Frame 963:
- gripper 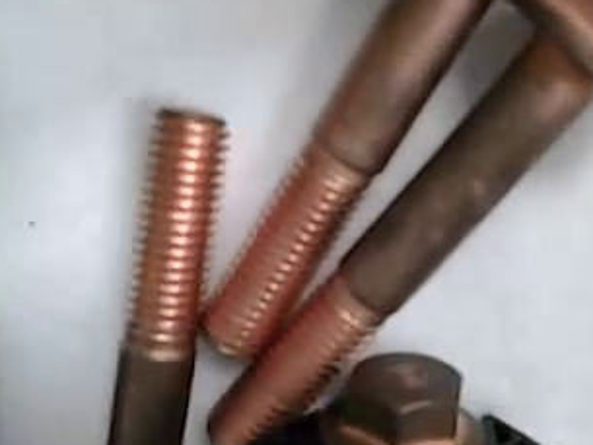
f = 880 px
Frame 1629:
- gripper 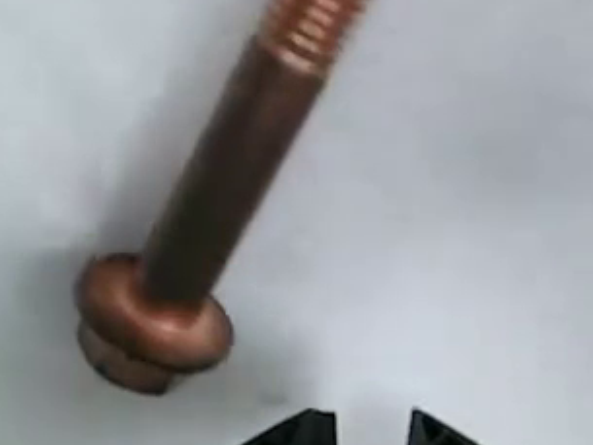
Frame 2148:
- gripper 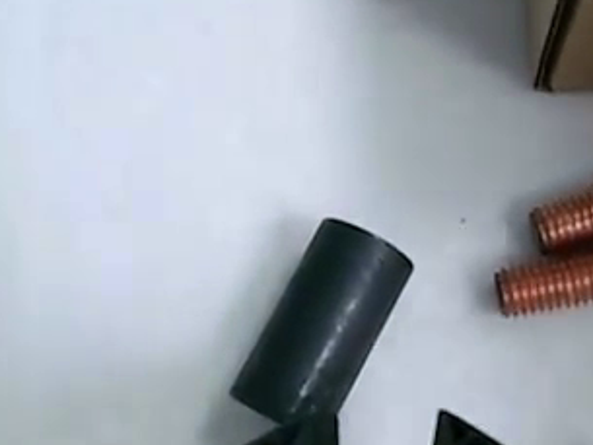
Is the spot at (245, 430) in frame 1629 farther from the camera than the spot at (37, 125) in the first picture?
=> Yes
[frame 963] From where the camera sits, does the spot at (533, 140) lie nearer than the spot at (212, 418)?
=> Yes
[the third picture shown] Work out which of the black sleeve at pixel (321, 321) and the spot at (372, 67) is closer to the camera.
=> black sleeve at pixel (321, 321)
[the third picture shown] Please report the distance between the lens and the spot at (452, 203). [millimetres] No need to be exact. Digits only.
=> 166
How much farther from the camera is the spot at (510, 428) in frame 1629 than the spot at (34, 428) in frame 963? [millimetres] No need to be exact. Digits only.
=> 34
